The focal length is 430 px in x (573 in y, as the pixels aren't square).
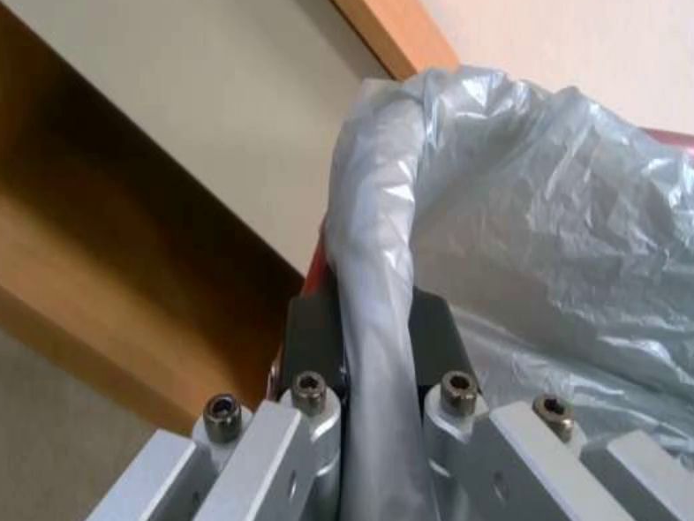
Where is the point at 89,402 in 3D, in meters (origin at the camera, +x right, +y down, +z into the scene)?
(-0.289, 0.119, 0.461)

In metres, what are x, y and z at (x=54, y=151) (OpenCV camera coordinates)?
(-0.356, -0.100, 0.502)

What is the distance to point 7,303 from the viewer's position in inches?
15.67

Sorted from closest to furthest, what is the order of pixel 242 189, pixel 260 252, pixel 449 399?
pixel 449 399, pixel 242 189, pixel 260 252

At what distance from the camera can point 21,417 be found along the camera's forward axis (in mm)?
405

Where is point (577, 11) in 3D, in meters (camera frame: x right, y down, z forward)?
(0.321, -0.260, 0.628)

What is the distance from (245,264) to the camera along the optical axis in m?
0.67

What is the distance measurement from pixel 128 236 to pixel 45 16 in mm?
280

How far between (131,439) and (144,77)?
0.33 meters

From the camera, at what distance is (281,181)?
13.32 inches

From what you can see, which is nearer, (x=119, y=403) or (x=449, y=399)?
(x=449, y=399)

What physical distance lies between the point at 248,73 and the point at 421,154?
21.1cm

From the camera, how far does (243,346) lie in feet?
1.93

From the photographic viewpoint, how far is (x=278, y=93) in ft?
1.00

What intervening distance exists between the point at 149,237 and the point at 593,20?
654 mm

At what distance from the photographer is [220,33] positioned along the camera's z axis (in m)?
0.29

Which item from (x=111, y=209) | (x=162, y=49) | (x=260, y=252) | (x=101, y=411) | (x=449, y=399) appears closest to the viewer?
(x=449, y=399)

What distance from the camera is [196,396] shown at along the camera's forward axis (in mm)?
493

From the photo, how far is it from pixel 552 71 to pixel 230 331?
21.68 inches

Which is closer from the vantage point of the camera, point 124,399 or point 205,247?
point 124,399

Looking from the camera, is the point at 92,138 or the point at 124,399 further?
the point at 92,138

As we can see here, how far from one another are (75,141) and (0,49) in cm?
23.4

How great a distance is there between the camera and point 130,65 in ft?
0.96
